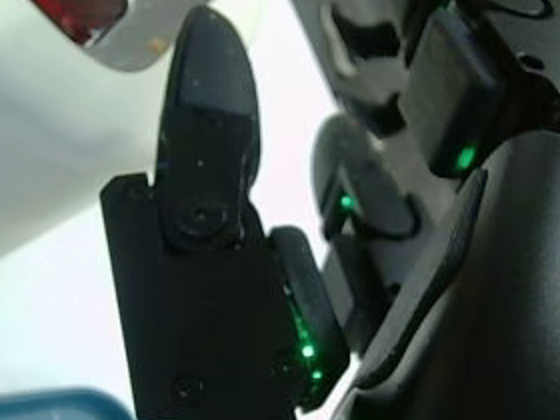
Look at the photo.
Question: The surface at [211, 299] is how far from the camera?
Answer: 0.080 m

Question: The surface at [221, 231] is how far from the camera?
Answer: 0.085 m

Question: The surface at [23, 75] is how far from the camera?
Answer: 0.119 m

Question: The surface at [233, 259] is how far from the camera?
Answer: 0.083 m

Question: The surface at [287, 39] is how far from the camera?
Answer: 0.535 m

